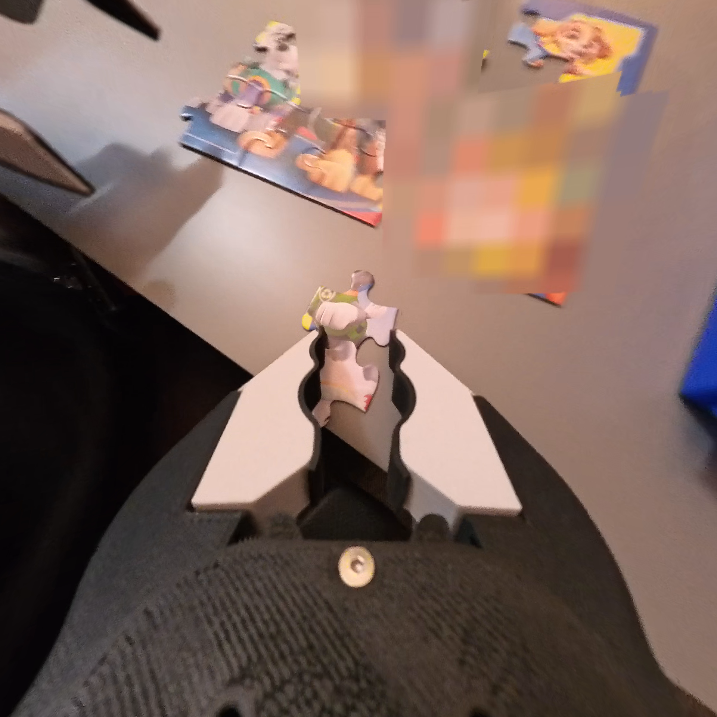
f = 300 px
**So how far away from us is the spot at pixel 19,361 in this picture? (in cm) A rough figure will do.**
16cm

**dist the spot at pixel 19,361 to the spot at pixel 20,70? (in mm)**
201mm

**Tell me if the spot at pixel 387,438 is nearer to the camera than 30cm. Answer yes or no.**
Yes

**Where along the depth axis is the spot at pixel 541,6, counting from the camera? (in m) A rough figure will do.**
0.22m

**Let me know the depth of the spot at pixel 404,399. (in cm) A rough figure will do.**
11cm

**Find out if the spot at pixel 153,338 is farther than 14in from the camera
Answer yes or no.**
No

